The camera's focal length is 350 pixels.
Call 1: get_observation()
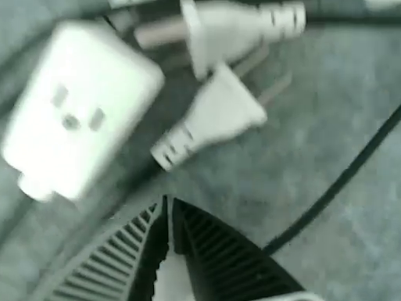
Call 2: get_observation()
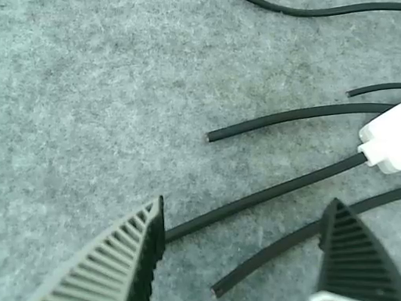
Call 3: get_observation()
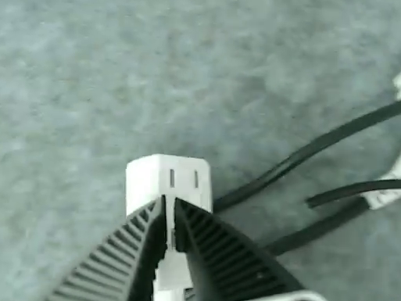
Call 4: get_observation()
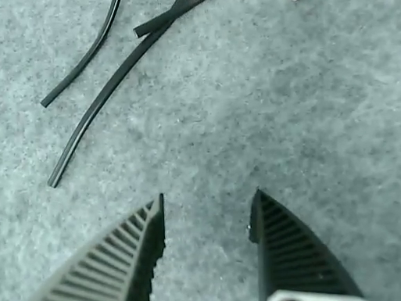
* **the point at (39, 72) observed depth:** 0.20 m
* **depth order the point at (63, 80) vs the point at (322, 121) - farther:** The point at (63, 80)
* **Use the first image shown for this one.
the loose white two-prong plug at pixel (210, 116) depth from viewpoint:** 0.11 m
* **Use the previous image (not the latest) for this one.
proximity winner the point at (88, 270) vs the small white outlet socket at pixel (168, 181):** The point at (88, 270)
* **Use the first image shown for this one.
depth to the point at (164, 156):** 0.12 m
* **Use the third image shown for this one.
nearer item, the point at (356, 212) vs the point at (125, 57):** The point at (356, 212)
